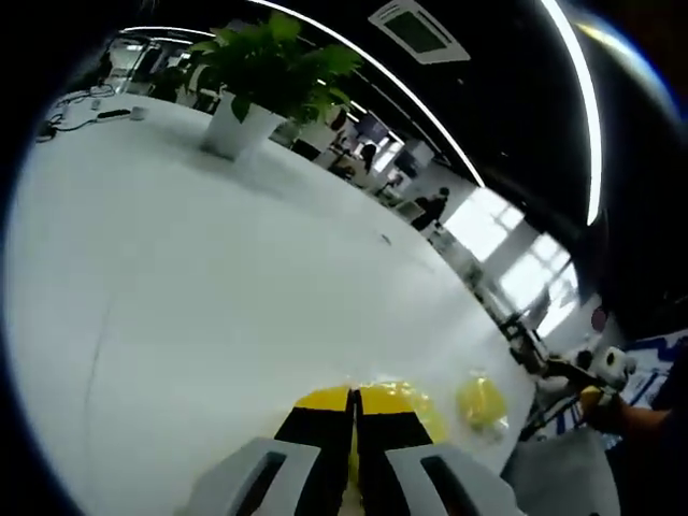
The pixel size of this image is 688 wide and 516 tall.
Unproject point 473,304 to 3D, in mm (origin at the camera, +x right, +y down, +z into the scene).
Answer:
(486, 98, 849)

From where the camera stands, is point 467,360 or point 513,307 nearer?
point 467,360

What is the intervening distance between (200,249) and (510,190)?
5791 mm

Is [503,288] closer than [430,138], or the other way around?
[503,288]

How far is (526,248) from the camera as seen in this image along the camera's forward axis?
3927mm

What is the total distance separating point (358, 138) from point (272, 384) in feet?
11.836

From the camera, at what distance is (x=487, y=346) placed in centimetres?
55.0

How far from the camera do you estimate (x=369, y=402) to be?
0.088 m

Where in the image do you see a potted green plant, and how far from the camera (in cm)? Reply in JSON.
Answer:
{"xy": [239, 120], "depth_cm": 28.6}

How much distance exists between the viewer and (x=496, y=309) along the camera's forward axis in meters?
2.043

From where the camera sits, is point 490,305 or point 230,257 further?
point 490,305

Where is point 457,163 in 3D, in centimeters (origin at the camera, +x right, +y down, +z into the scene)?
(282.1, -324.9, 526.4)

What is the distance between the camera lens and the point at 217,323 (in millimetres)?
139

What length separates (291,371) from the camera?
6.04 inches

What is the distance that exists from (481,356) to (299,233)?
0.464 m

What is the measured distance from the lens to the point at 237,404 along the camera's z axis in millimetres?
108

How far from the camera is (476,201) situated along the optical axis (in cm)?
499.3

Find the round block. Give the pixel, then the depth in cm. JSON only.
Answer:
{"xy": [481, 399], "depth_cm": 22.8}

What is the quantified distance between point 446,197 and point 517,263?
7.597 feet
